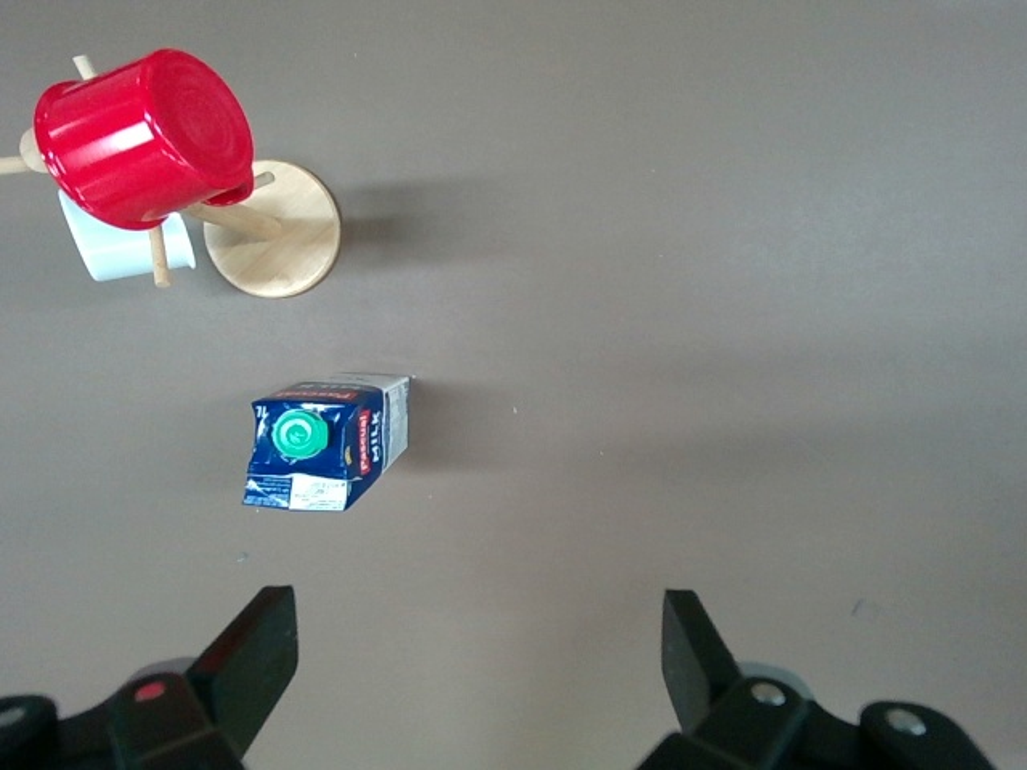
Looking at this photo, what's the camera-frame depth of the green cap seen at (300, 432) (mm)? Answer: 404 mm
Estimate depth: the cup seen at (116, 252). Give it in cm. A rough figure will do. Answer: 43 cm
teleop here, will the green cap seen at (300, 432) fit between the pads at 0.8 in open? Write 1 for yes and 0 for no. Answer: 0
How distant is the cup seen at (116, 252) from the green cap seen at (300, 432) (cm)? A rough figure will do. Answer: 19 cm
